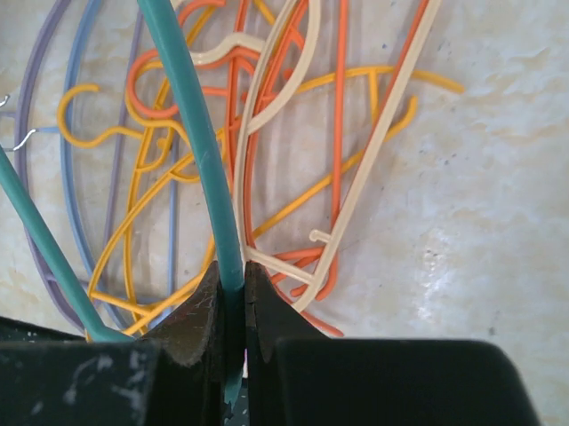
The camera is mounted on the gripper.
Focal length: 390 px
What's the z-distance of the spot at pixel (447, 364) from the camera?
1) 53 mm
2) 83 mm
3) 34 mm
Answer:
3
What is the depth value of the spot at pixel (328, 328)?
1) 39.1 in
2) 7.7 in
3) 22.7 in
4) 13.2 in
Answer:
4
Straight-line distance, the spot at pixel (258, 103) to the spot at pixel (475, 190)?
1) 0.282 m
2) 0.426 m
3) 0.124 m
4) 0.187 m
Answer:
4
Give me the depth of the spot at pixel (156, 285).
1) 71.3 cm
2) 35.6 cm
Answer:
2
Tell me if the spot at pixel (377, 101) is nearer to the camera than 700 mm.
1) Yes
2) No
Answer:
1
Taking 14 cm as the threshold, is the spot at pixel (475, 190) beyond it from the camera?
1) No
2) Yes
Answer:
2
